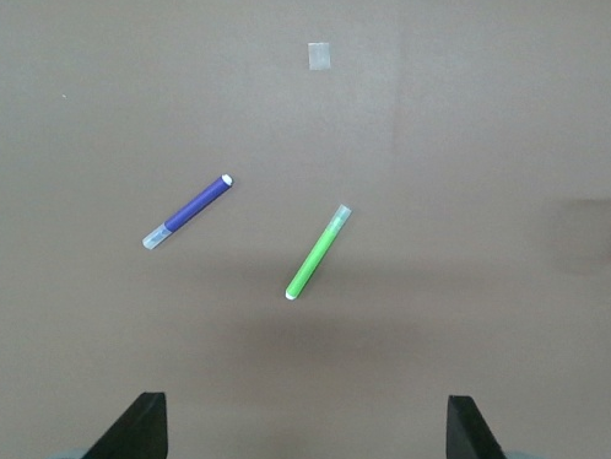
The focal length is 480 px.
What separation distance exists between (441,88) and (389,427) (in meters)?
0.428

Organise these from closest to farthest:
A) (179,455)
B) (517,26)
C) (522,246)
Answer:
(517,26)
(522,246)
(179,455)

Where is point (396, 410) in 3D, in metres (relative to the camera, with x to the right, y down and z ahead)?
(0.118, 0.233, 0.606)

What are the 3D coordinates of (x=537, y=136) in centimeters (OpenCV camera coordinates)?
(27.3, -10.9, 53.8)

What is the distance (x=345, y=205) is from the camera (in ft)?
1.867

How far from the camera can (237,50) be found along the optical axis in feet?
1.805

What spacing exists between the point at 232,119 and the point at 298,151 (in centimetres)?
8.6

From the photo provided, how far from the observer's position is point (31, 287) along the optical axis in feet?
2.022

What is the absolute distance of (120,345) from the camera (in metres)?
0.620

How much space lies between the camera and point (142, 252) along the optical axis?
598 millimetres

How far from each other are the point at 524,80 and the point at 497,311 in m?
0.278

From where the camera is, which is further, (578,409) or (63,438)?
(63,438)

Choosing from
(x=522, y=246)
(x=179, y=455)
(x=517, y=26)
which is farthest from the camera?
(x=179, y=455)

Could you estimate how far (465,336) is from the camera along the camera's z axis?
58.3cm

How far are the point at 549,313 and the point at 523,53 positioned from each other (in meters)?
0.315

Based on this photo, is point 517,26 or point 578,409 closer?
point 517,26

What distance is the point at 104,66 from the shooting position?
56.5cm

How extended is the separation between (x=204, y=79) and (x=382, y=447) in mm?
511

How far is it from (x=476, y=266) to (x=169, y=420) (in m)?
0.439

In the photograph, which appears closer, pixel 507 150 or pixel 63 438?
pixel 507 150

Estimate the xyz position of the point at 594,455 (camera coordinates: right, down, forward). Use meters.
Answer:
(0.379, 0.297, 0.595)

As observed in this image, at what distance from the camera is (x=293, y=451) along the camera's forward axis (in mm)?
626

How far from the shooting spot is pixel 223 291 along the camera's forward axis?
598 mm
